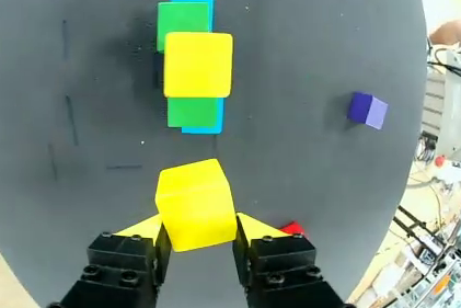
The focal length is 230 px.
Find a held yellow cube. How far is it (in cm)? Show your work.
Location: (196, 206)
Endpoints: (158, 215), (232, 197)
Size in the image = sqrt((232 - 158)^2 + (215 - 197)^2) = 76 px
True size ≈ 3.1 cm
Distance = focal length * true size / size in the image = 230 * 3.1 / 76 = 9.4 cm
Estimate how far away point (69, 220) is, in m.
0.22
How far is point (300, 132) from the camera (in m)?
0.21
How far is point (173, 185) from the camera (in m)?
0.09
